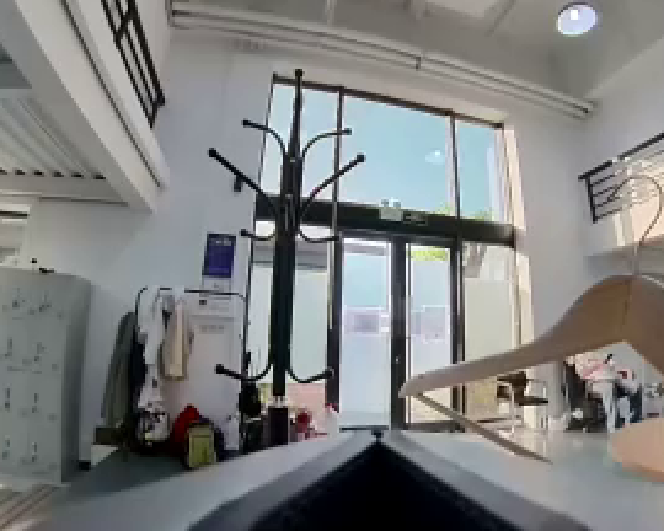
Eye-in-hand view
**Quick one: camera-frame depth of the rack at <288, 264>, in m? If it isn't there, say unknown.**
0.80

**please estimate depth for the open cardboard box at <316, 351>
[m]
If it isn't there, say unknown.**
unknown

